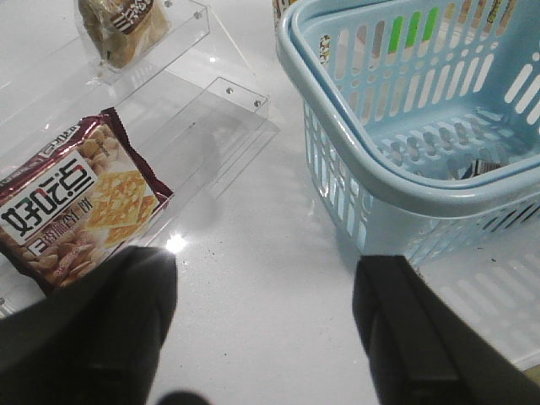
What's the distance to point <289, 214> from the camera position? The depth is 44.5 centimeters.
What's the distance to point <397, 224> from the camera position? The depth is 30.0 centimeters.
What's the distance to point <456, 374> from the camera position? The depth is 7.0 centimeters.
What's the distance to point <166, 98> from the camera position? The depth is 55.9 centimeters.
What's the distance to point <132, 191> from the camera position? The depth is 39.2 centimeters.
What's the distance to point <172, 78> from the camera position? The depth is 58.3 centimeters.
